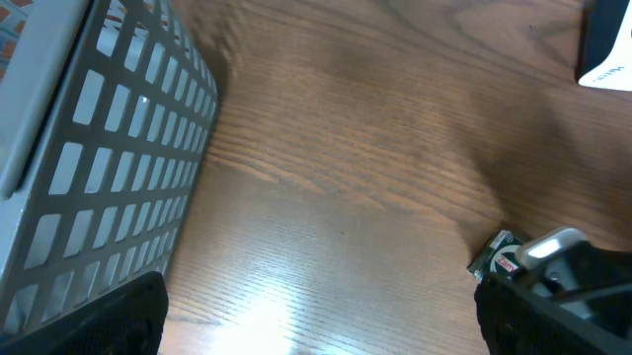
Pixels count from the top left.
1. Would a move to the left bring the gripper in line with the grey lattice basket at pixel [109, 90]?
yes
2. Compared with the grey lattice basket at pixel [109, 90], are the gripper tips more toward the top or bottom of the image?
bottom
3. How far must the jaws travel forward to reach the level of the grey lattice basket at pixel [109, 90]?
10.3cm
